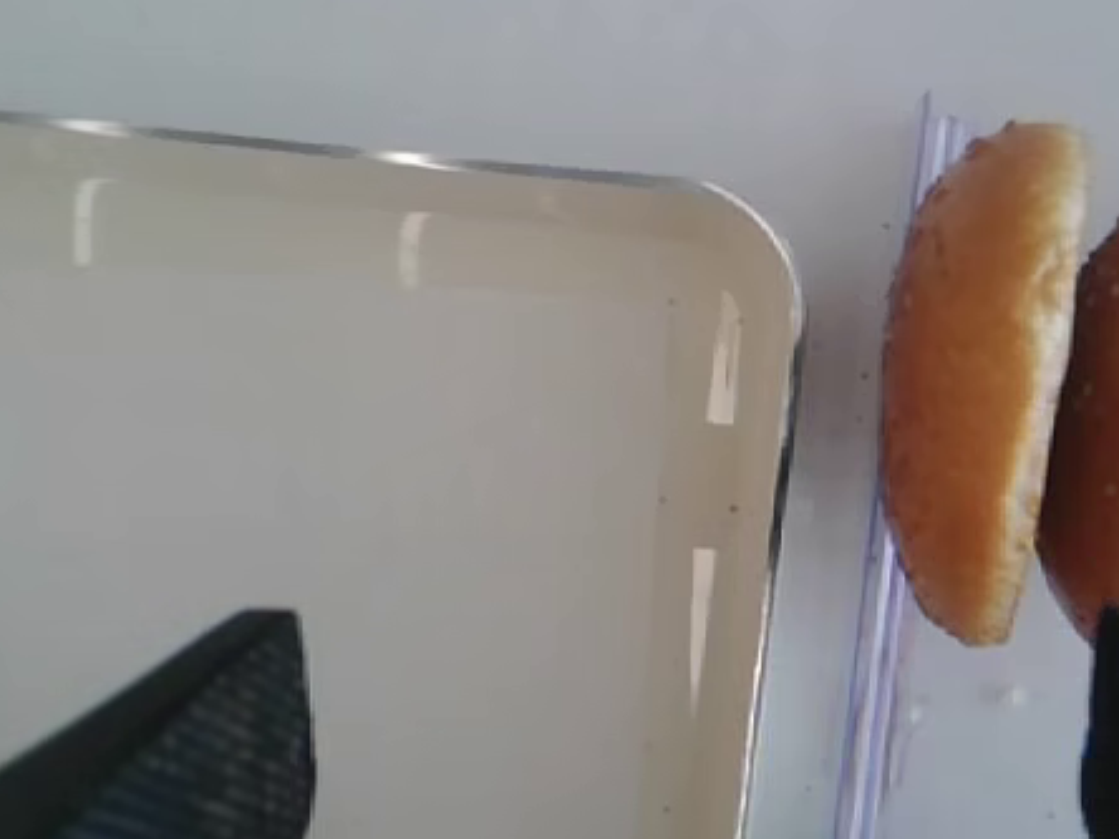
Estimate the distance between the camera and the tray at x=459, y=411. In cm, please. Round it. 29 cm
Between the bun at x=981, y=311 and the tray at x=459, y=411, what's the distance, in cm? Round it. 15 cm
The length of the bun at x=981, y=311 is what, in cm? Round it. 8 cm
